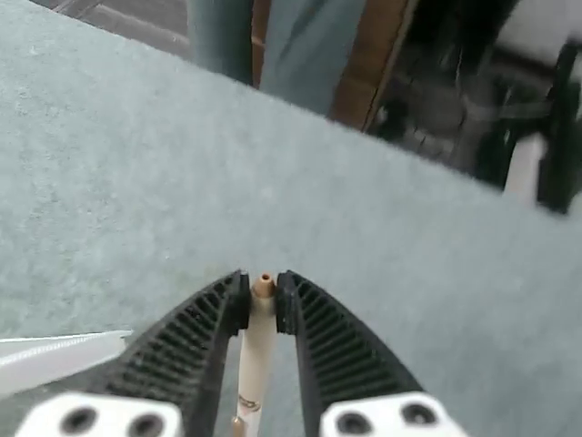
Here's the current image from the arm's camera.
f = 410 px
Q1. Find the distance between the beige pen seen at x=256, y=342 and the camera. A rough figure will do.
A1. 0.14 m

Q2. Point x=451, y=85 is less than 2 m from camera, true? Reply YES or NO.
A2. YES

